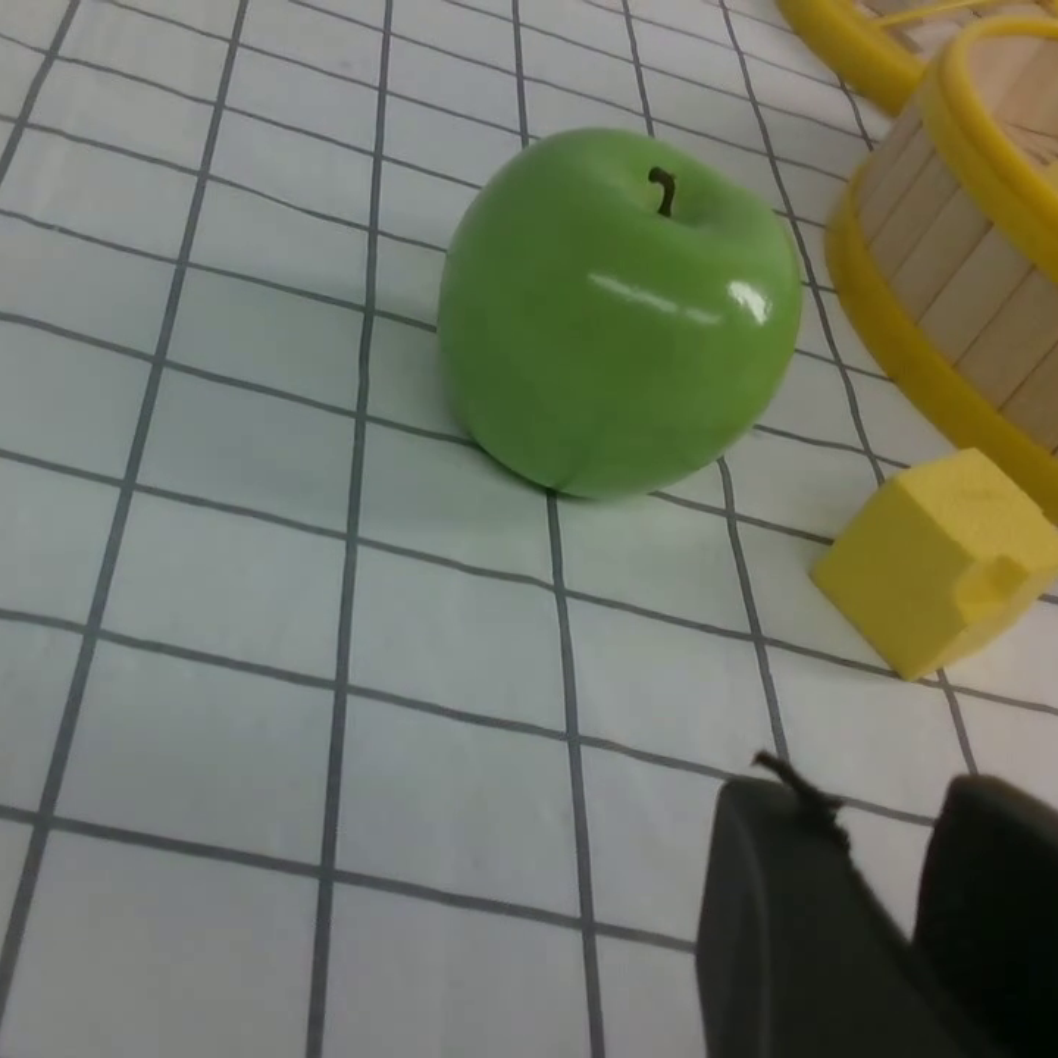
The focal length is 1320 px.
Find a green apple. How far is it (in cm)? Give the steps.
Location: (617, 296)
Opposite edges: (522, 475), (699, 162)
Size in the image = sqrt((699 - 522)^2 + (475 - 162)^2) = 360 px
Real size: about 7.8 cm
Depth = focal length * real size / size in the image = 1320 * 7.8 / 360 = 28.6 cm
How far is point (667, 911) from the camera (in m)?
0.24
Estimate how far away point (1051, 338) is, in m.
0.35
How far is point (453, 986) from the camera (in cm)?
21.6
